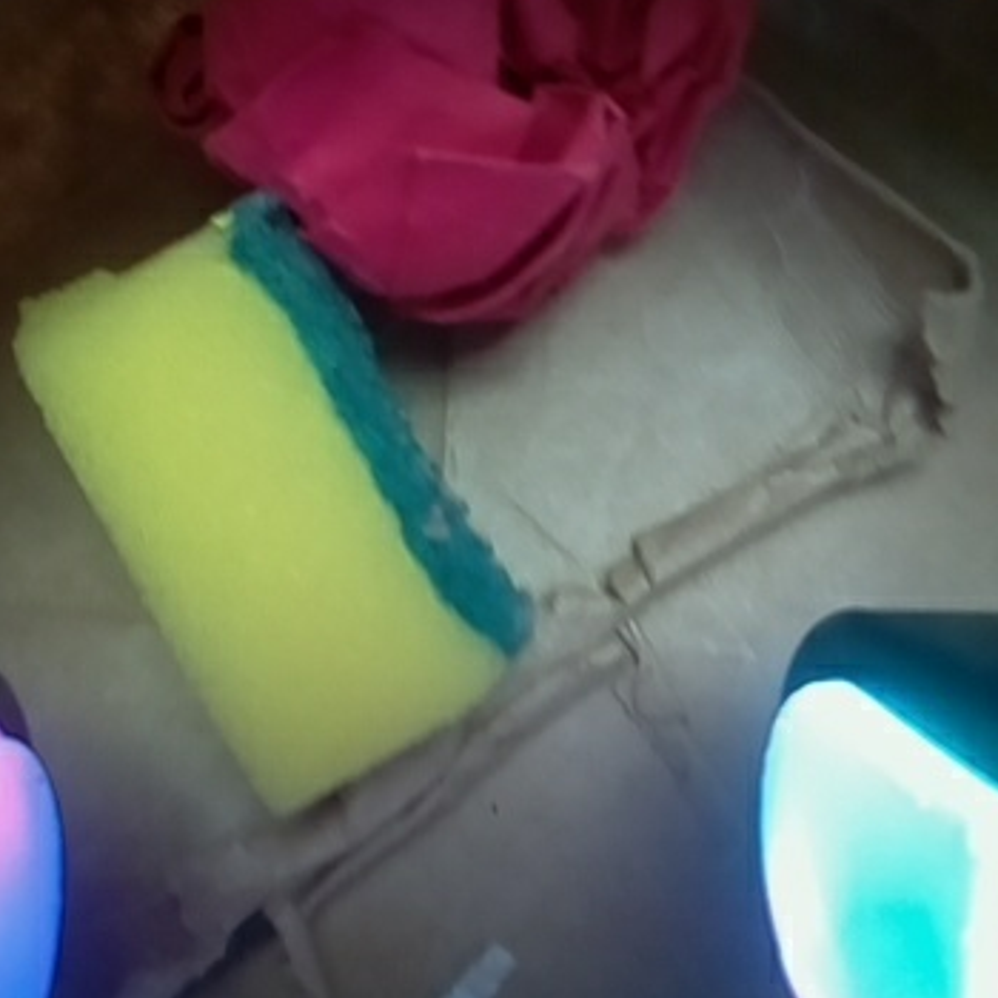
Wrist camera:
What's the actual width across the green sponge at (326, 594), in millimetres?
Approximately 28 millimetres
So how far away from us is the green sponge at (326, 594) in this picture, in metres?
Approximately 0.082 metres
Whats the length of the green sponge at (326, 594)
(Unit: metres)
Approximately 0.048 metres
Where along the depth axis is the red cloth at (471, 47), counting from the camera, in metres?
Approximately 0.079 metres
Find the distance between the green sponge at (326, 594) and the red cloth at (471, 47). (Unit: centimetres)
Approximately 4.9 centimetres
